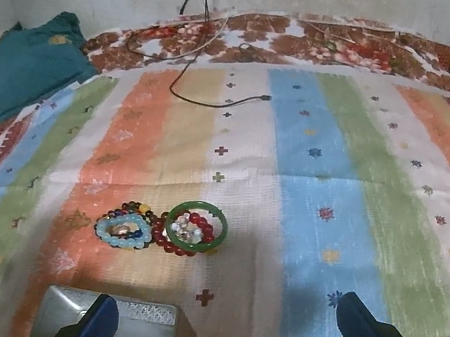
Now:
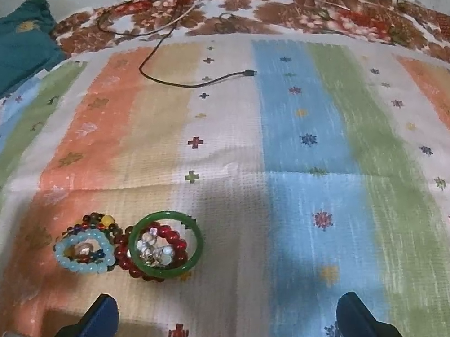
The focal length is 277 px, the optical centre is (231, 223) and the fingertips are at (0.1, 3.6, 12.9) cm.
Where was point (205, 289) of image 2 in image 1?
[228, 262]
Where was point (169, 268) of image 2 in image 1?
[199, 245]
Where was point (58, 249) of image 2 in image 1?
[99, 228]
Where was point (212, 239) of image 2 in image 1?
[234, 225]
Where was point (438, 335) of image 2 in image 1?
[427, 310]
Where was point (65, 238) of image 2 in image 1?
[105, 219]
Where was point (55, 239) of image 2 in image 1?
[96, 221]
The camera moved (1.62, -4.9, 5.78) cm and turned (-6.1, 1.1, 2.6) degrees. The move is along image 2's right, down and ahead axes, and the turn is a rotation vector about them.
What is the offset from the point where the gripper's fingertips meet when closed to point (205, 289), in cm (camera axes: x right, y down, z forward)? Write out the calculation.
In image 1: (228, 262)
Lens distortion: small
With the camera's turn undone = (228, 262) rotated by (6.1, -1.1, -2.6) degrees = (224, 232)
Disparity in y = 232 − 289 = -57 px
Pixels from centre = 232 − 223 = 9 px
Depth = (focal length × move down − pixels from centre × move ahead) ÷ disparity = (277 × (-4.9) − 9 × 5.78) ÷ (-57) = (-1357.3 − 52.02) ÷ (-57) = -1409.32 ÷ (-57) = 24.7 cm
Right of the camera = (x − centre x) × depth ÷ focal length = (205 − 231) × 24.7 ÷ 277 = -2.3 cm
Down from the camera = (y − centre y) × depth ÷ focal length = (289 − 223) × 24.7 ÷ 277 = 5.9 cm
Offset = (right, down, depth) − fingertips = (-2.3, 5.9, 24.7) − (0.1, 3.6, 12.9) = (-2.4, 2.3, 11.8) cm
Would closing now pinch that exact spot? no
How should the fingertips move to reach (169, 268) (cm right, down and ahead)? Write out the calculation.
In image 1: (199, 245)
Lens distortion: small
With the camera's turn undone = (199, 245) rotated by (6.1, -1.1, -2.6) degrees = (194, 217)
Disparity in y = 217 − 268 = -51 px
Pixels from centre = 217 − 223 = -6 px
Depth = (focal length × move down − pixels from centre × move ahead) ÷ disparity = (277 × (-4.9) − (-6) × 5.78) ÷ (-51) = (-1357.3 − (-34.68)) ÷ (-51) = -1322.62 ÷ (-51) = 25.9 cm
Right of the camera ≈ -6.0 cm
Down from the camera ≈ 4.3 cm
Offset = (right, down, depth) − fingertips = (-6.0, 4.3, 25.9) − (0.1, 3.6, 12.9) = (-6.1, 0.7, 13.0) cm
Would closing now pinch that exact spot? no
